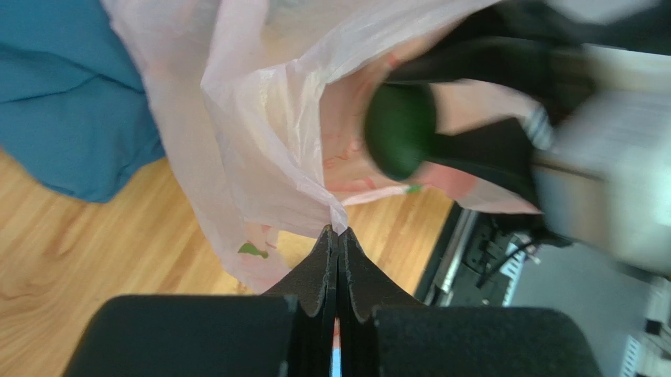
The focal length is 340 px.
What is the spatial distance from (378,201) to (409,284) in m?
0.116

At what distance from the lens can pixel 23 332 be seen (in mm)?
275

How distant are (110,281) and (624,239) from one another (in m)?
0.361

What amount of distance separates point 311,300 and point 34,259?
327mm

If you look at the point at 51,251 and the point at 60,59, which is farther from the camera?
the point at 51,251

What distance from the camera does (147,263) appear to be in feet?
1.038

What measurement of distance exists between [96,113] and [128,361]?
31.6cm

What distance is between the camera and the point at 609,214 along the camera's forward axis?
0.098 m

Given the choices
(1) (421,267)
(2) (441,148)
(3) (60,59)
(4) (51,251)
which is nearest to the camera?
(2) (441,148)

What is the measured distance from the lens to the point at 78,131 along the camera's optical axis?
27.0cm

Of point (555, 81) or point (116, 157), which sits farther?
point (116, 157)

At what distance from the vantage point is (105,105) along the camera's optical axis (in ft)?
0.919

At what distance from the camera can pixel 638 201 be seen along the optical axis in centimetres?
9.4

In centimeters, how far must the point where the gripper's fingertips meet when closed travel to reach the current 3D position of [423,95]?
11.9

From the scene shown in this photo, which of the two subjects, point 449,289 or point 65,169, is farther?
point 449,289

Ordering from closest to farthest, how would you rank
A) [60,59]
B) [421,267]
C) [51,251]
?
[60,59]
[51,251]
[421,267]

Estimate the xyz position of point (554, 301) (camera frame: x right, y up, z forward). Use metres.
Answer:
(0.358, -0.184, 0.561)

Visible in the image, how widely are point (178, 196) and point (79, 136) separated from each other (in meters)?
0.094

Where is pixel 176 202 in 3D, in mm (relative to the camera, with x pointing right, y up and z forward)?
(-159, -10, 331)

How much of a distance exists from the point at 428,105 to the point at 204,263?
0.850ft

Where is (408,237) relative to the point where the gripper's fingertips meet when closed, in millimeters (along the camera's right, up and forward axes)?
(90, -41, 297)

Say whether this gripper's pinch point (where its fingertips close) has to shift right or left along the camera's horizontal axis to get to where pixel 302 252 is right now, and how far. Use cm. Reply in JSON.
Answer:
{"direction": "left", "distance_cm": 4.1}

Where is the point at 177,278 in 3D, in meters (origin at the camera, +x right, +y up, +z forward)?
(-0.157, -0.084, 0.326)

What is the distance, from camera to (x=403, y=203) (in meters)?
0.447

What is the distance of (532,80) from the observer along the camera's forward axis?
0.145m

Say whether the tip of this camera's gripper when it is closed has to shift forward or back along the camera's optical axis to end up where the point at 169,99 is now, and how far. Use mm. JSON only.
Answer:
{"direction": "forward", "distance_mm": 108}

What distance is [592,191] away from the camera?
0.324 feet
